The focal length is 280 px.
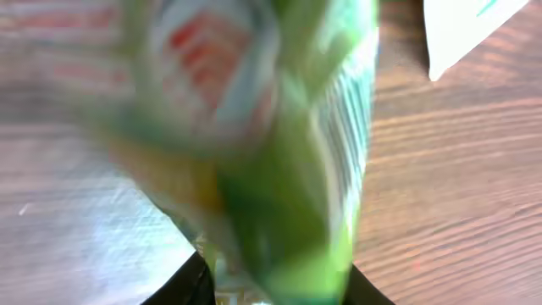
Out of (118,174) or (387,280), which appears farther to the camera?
(387,280)

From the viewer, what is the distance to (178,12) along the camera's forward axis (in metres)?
0.092

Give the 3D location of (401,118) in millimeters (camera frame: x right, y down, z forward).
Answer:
(70, -17, 143)

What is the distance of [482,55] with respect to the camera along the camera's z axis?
0.478ft

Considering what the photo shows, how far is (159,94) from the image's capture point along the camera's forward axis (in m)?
0.101

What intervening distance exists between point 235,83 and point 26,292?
0.393 ft

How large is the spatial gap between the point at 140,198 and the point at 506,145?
8.69 inches

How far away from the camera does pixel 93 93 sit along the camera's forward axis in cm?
9.4

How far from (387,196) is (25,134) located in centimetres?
16.9

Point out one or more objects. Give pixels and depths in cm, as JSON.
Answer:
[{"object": "green packet", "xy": [279, 152], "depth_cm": 12.2}]

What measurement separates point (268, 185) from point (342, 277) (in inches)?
2.51

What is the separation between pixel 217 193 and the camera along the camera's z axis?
0.387 ft

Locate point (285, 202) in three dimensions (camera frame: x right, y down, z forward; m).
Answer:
(0.008, 0.024, 0.130)

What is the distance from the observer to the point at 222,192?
0.389 ft

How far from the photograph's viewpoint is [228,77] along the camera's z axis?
105 millimetres

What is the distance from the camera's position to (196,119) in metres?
0.107

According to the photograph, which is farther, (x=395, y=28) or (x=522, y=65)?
(x=522, y=65)

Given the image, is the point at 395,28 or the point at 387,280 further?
the point at 387,280
